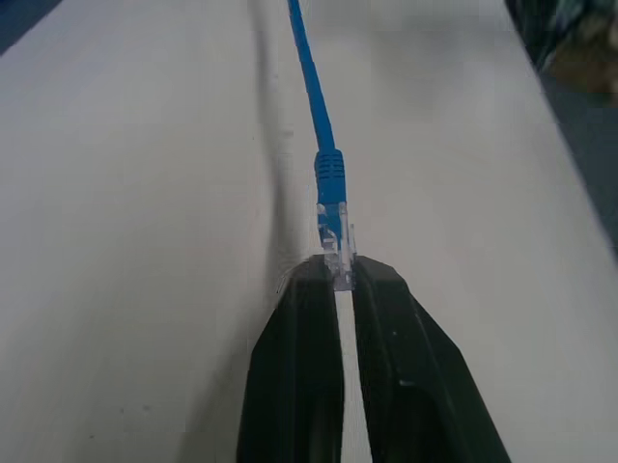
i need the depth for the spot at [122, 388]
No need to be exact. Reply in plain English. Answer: The range from the camera to the spot at [122, 388] is 10 centimeters.
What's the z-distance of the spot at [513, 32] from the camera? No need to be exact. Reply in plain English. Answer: Along the camera's viewing axis, the spot at [513, 32] is 31 centimeters out.
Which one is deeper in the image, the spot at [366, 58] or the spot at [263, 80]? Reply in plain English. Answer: Out of the spot at [263, 80] and the spot at [366, 58], the one further from the camera is the spot at [366, 58].
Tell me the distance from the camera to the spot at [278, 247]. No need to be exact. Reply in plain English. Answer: The estimated depth of the spot at [278, 247] from the camera is 14 centimeters.
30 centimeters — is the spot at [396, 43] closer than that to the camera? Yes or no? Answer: Yes
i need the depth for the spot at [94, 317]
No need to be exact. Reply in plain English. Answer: The camera is separated from the spot at [94, 317] by 11 centimeters.
